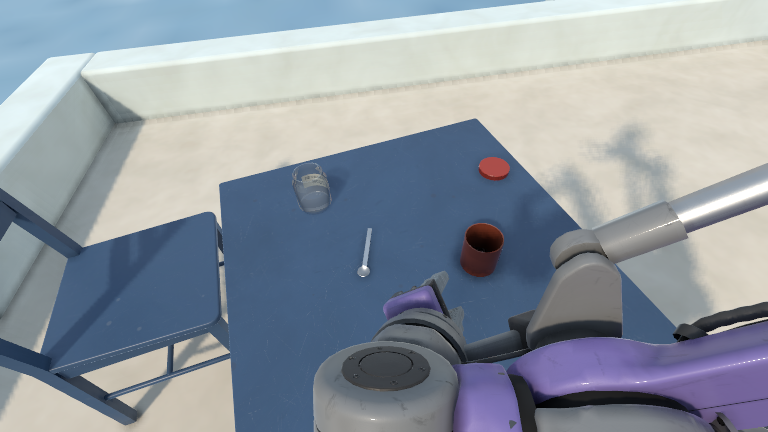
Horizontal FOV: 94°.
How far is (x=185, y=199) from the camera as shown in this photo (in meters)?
1.905

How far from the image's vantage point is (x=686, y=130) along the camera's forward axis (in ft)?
6.891

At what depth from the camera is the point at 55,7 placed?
10329 millimetres

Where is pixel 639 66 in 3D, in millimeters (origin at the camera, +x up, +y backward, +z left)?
(1091, -2618, -1865)

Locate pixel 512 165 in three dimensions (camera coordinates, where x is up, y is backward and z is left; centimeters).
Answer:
(12.1, -86.3, -30.9)

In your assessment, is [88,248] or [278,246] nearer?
[278,246]

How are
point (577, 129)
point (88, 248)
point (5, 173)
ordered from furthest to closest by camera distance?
1. point (577, 129)
2. point (5, 173)
3. point (88, 248)

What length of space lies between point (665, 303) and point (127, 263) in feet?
6.239

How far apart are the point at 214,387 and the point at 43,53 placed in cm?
1088.0

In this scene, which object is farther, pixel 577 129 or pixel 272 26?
pixel 272 26

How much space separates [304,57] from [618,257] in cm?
246.8

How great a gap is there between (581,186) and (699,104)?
1209mm

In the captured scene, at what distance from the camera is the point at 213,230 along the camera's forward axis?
1.147 metres

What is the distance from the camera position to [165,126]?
93.54 inches

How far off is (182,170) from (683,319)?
248.4cm

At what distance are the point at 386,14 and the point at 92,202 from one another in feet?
28.275

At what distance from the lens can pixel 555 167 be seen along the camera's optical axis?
1.940 metres

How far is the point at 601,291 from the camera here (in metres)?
0.166

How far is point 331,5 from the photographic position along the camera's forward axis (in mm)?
9421

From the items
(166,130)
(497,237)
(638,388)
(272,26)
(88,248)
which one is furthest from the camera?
(272,26)

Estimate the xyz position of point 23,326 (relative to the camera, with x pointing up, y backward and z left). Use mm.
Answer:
(-448, -1454, 1462)

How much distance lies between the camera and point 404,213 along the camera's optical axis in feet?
2.545

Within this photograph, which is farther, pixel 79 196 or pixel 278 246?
pixel 79 196
